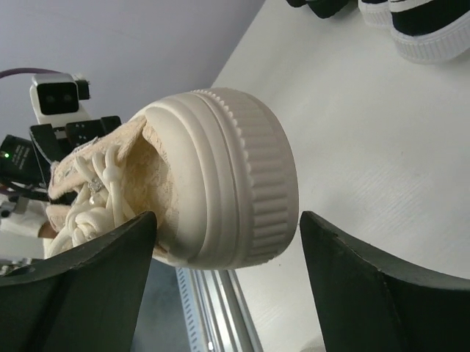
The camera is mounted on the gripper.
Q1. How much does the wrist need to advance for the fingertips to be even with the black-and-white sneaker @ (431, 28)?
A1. approximately 19.4 cm

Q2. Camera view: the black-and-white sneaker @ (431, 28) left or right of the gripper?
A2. right

